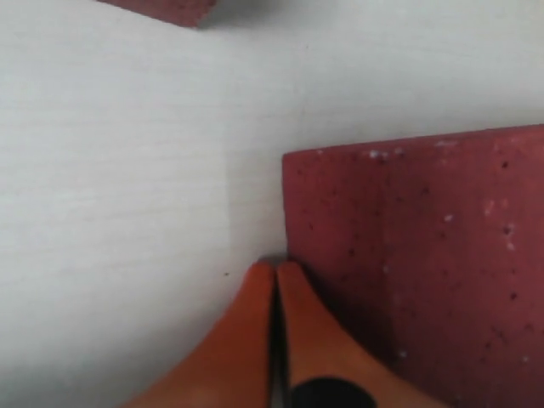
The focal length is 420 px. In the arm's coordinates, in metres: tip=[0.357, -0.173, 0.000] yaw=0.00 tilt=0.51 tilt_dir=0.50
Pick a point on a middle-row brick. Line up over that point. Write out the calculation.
Middle-row brick: pixel (407, 256)
Spot straight below the gripper: (276, 296)
Error right in the image: about 0.008 m
Error up in the image: about 0.022 m
Image right, in the arm's axes = (cos(yaw), sin(yaw)) = (cos(0.00), sin(0.00)) = (1.000, 0.000)
Image up, in the arm's axes = (-sin(yaw), cos(yaw)) = (0.000, 1.000)
Move = error right * image right + error up * image up = 0.008 * (1.000, 0.000) + 0.022 * (0.000, 1.000) = (0.008, 0.022) m
Goal = tip + move = (0.357, -0.173) + (0.008, 0.022) = (0.365, -0.151) m
Length of the move = sqrt(0.008^2 + 0.022^2) = 0.023 m
Already lined up (within 0.02 m)? 0.023 >= 0.02, so no
